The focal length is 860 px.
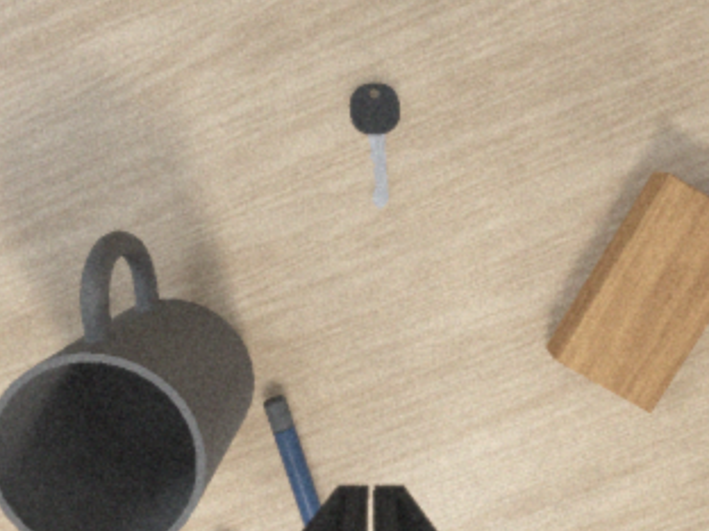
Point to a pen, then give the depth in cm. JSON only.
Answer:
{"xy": [296, 470], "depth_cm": 39.9}

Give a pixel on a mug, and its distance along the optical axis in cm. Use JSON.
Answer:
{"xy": [112, 427], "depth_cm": 40.7}

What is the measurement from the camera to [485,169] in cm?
38.7

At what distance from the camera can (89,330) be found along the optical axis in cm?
31.1

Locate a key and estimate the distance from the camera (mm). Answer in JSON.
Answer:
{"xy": [376, 125], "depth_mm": 383}

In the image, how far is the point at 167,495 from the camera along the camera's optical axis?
356 mm

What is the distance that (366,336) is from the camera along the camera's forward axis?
0.40 m

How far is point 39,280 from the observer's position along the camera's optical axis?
404mm

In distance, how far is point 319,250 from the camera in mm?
395

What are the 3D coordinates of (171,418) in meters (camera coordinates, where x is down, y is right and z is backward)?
(0.072, -0.085, -0.406)

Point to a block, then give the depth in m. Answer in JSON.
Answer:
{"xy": [655, 289], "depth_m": 0.364}

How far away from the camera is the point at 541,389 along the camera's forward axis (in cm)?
39.9

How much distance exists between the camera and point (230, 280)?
399 mm
